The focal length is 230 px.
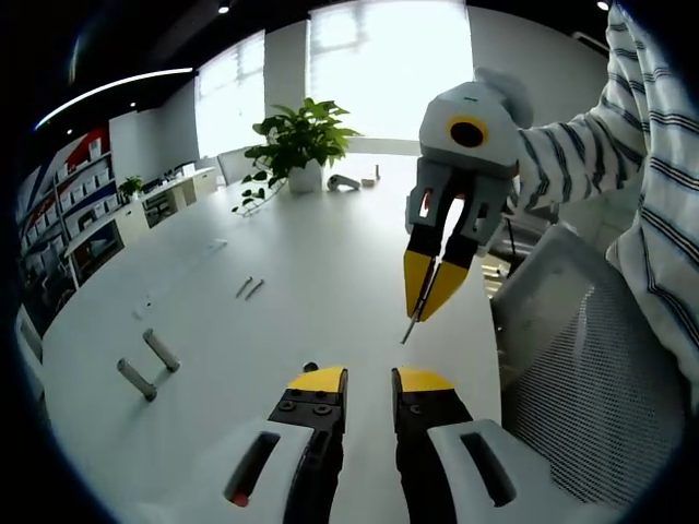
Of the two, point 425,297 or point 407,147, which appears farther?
point 407,147

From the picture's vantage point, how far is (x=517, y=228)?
1.190 metres

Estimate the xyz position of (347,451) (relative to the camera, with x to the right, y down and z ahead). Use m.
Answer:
(-0.016, 0.168, 0.159)

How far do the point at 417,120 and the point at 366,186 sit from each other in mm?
1652

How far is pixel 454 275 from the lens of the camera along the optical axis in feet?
0.497

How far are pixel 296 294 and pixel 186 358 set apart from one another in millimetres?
200

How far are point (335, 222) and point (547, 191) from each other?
0.478 meters

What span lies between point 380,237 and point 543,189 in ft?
1.157

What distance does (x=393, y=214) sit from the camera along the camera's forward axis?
612 mm

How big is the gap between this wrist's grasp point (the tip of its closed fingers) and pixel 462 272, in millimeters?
91

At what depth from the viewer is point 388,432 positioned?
17.5cm

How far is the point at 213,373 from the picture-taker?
21.5 centimetres

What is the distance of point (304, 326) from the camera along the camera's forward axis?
0.290 meters

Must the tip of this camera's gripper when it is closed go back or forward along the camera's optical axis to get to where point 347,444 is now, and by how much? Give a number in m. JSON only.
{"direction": "forward", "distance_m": 0.050}

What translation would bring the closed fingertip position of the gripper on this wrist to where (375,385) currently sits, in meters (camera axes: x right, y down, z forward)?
(0.007, 0.068, 0.105)

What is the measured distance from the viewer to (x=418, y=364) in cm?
24.1

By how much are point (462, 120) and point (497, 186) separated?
64mm

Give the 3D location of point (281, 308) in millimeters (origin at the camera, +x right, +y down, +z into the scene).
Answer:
(-122, 61, 317)

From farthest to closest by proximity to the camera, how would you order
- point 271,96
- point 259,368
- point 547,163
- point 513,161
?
point 271,96 → point 259,368 → point 547,163 → point 513,161

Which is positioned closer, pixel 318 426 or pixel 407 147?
pixel 318 426

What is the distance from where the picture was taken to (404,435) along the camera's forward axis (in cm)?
6.1

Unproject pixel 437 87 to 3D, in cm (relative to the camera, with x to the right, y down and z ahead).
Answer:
(71.0, -175.3, 167.3)

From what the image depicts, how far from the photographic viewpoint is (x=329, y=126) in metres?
0.683

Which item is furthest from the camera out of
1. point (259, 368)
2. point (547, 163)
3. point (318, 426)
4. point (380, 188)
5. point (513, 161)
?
point (380, 188)

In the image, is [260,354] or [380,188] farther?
[380,188]

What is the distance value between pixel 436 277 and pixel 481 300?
0.719 feet

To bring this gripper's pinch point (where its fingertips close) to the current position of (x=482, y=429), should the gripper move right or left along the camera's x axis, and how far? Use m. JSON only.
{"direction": "right", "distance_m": 0.034}
